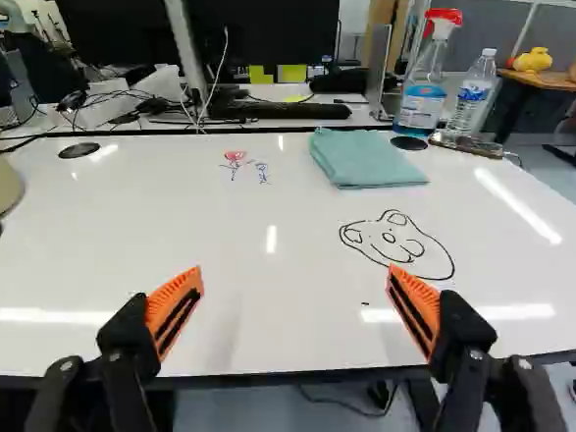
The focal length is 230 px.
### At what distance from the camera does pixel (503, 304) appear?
25.1 centimeters

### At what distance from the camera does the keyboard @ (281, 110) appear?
74.0 centimeters

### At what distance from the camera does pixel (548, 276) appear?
27.7 centimeters

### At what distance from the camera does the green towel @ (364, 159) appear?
50.0 centimeters

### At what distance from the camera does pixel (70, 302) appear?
25.7 centimeters

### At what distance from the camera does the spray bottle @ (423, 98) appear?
58.2 centimeters

